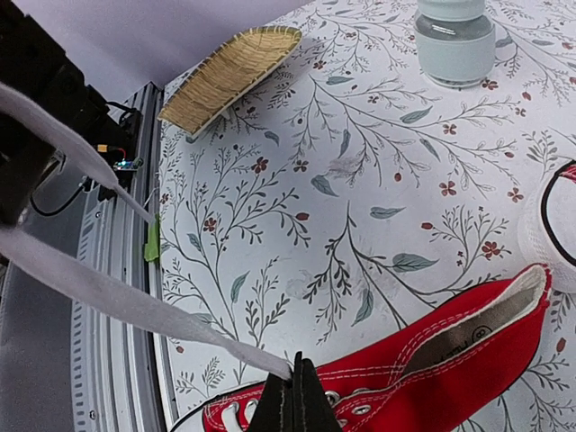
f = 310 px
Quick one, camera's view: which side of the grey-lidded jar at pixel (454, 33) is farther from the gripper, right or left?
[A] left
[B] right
B
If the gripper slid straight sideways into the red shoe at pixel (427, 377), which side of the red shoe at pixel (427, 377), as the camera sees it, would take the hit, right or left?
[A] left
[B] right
A
